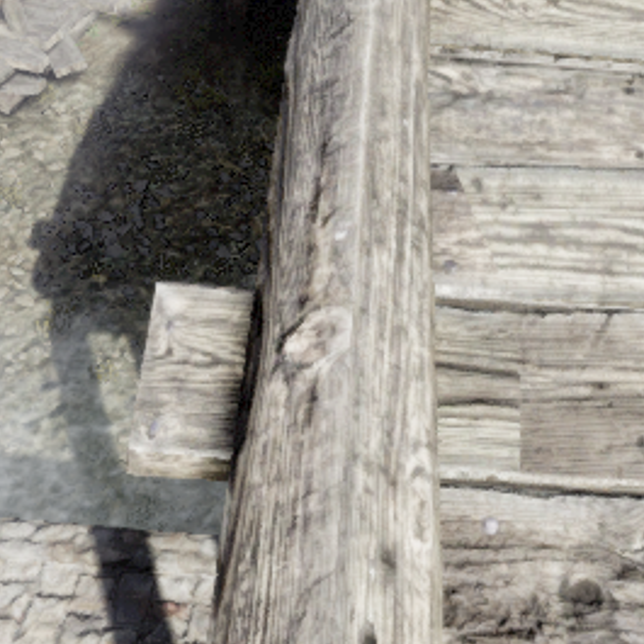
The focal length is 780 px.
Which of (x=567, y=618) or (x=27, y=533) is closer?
(x=567, y=618)

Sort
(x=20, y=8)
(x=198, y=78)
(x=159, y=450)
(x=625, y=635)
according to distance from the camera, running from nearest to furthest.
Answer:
(x=625, y=635), (x=159, y=450), (x=20, y=8), (x=198, y=78)

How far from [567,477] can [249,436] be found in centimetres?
63

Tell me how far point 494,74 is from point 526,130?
0.23m

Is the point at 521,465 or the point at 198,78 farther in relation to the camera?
the point at 198,78

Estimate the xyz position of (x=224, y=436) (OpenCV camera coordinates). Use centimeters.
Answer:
(-19, 23, 163)

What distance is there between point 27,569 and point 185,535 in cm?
134

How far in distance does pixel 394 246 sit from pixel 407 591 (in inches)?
27.7

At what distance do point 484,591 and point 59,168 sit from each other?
11.4 metres

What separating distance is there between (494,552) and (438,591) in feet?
0.45

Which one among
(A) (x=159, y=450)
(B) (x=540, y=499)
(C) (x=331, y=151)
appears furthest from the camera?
(C) (x=331, y=151)

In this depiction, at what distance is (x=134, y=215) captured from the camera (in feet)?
36.9

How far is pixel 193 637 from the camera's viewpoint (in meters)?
6.69

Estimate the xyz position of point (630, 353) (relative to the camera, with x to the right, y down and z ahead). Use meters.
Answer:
(0.68, 0.07, 1.65)

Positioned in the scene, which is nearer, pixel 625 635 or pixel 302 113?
pixel 625 635

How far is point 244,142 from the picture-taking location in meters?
12.2

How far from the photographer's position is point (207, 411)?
5.43 feet

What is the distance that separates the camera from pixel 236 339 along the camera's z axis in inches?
68.4

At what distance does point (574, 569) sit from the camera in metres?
1.45

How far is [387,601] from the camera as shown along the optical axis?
4.19ft

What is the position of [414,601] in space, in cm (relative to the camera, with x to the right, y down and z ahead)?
(16, 46, 132)

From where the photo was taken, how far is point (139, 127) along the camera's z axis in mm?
12307

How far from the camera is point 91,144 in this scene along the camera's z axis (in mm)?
12106
